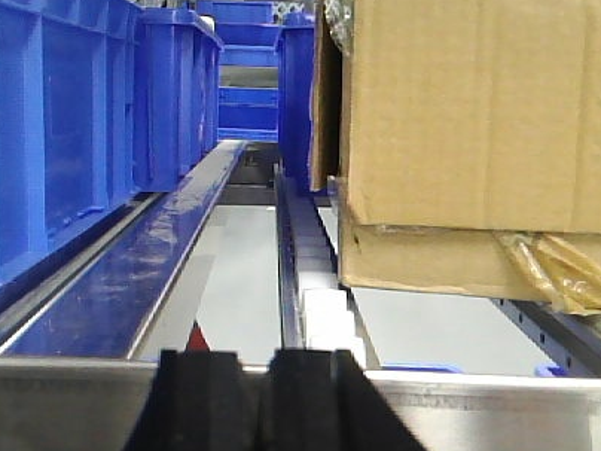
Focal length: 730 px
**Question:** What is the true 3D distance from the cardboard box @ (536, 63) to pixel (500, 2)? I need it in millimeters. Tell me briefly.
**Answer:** Between the cardboard box @ (536, 63) and pixel (500, 2), the distance is 34 mm.

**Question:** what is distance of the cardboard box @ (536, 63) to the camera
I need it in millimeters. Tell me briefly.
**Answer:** In camera coordinates, the cardboard box @ (536, 63) has a depth of 356 mm.

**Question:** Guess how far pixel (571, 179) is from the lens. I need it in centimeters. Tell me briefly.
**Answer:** The z-distance from the camera to pixel (571, 179) is 36.3 cm.

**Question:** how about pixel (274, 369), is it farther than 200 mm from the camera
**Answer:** no

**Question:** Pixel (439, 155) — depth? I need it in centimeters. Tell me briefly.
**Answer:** Pixel (439, 155) has a depth from the camera of 36.5 cm.

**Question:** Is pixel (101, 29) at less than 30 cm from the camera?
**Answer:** no

